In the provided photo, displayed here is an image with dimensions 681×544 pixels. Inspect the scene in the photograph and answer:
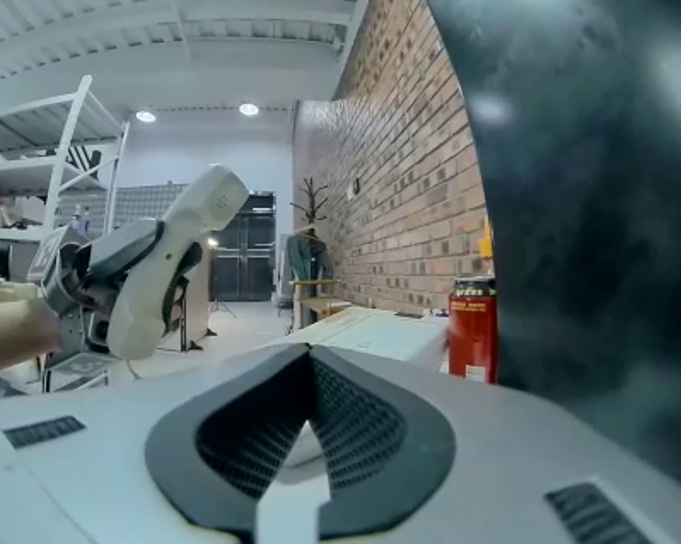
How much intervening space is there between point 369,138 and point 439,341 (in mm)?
1389

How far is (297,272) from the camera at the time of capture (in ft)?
7.390

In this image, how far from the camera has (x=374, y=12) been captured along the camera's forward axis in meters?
1.019

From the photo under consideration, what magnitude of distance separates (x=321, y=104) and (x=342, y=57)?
973mm

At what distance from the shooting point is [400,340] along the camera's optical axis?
0.254m

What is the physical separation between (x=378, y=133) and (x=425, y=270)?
79.0 cm

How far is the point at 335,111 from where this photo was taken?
203.5 centimetres

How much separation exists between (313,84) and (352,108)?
68.6 cm

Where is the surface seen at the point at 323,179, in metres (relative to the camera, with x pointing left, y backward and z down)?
(0.182, -2.709, -1.012)

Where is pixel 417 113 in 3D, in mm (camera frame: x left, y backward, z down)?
(-314, -867, -604)

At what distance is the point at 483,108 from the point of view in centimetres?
15.5

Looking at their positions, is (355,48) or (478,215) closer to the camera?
(478,215)

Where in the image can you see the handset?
(176, 248)

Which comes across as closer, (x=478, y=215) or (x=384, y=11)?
(x=478, y=215)

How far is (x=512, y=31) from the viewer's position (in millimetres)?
104

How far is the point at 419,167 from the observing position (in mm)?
920

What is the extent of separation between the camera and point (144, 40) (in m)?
1.344

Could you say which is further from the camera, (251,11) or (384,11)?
(251,11)
